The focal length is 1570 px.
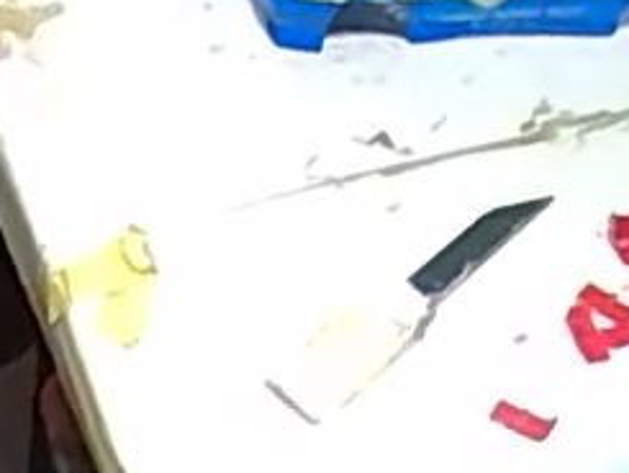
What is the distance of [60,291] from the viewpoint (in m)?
0.323

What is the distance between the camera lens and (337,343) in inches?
12.23

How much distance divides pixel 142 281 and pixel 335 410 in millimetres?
50

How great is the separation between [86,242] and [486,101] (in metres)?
0.101

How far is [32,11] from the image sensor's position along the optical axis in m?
0.383

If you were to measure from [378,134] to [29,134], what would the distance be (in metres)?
0.078

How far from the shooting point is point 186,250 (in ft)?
1.082

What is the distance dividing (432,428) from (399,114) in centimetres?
8.7

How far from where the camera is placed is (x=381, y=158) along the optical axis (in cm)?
35.0

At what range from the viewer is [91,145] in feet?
1.152

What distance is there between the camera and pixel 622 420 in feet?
0.992

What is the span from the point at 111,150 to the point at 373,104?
6.1 centimetres

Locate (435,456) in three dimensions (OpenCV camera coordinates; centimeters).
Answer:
(2.3, 4.1, 29.6)

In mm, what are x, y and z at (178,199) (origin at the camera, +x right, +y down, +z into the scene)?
(-29, -8, 339)

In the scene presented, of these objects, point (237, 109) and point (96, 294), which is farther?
point (237, 109)

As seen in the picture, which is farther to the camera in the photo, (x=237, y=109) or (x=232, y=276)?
(x=237, y=109)

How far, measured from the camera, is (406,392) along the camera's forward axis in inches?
12.07

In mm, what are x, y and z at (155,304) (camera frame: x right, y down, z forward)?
(-32, 14, 320)

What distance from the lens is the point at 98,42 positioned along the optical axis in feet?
1.235
